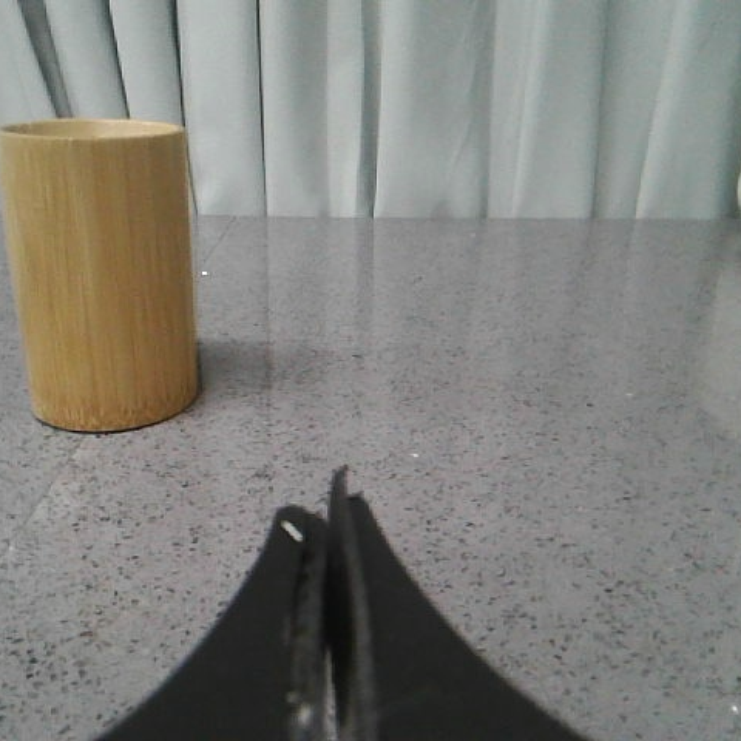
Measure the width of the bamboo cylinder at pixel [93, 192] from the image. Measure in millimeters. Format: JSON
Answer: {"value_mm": 78}
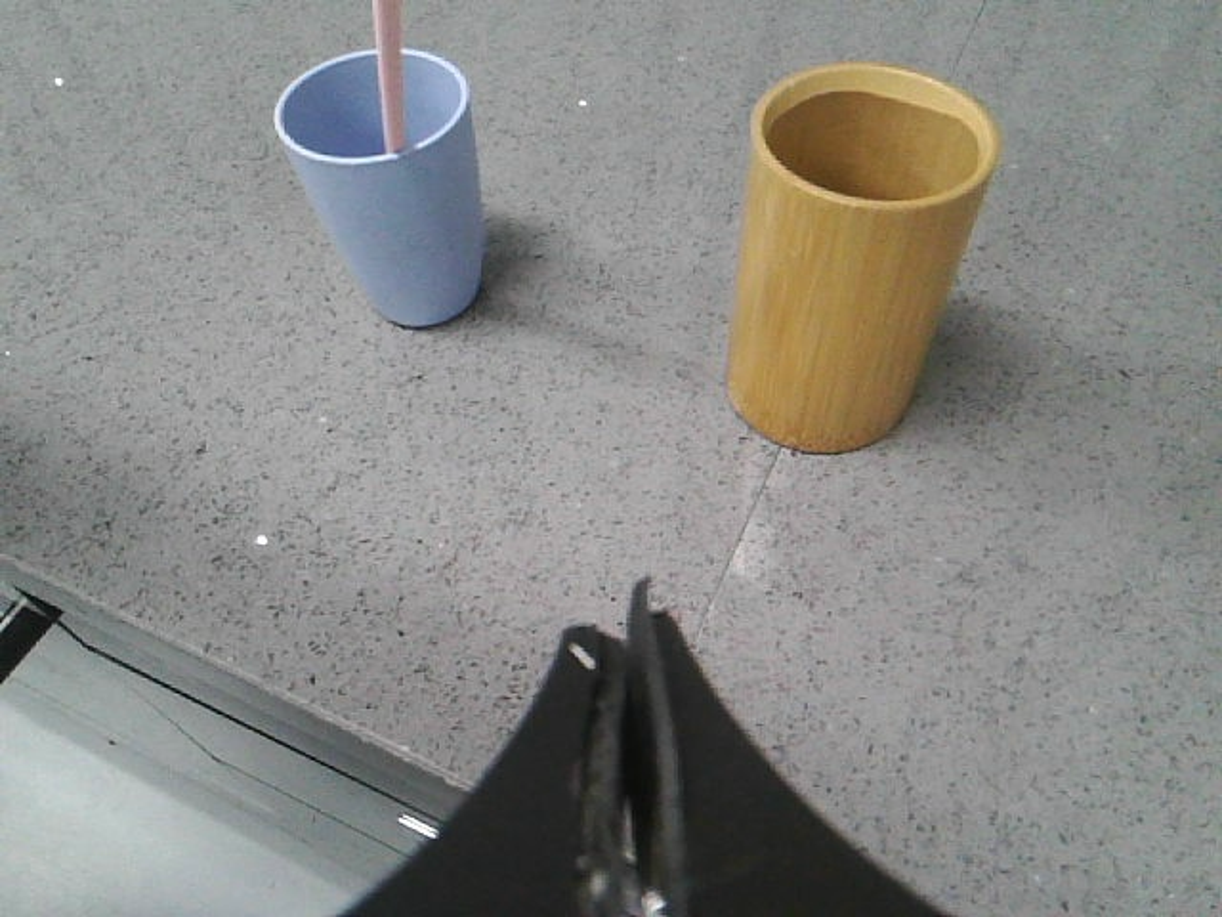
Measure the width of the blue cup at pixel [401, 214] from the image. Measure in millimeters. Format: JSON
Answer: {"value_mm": 71}
